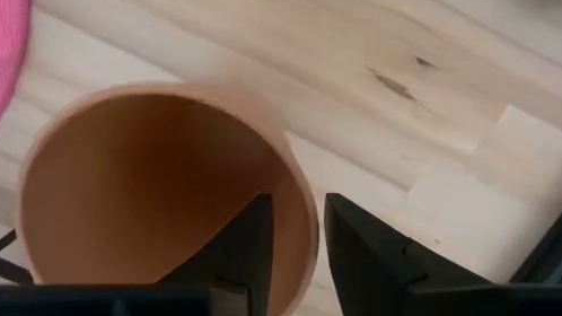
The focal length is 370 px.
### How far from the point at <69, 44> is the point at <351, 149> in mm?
179

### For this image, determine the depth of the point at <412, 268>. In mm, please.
65

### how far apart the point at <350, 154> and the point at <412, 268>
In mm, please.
163

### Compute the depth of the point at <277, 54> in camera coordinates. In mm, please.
209

